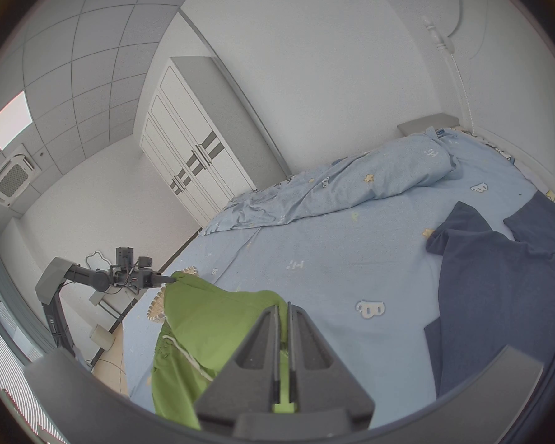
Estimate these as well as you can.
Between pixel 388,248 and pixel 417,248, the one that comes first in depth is pixel 417,248.
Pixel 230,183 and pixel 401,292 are 1554 mm apart.
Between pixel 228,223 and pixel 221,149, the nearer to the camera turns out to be pixel 228,223.
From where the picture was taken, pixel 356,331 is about 214 mm away.
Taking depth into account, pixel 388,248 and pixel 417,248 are 62 mm apart.
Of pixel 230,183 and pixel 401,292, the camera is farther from pixel 230,183.
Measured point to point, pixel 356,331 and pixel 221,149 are 1481 mm apart.
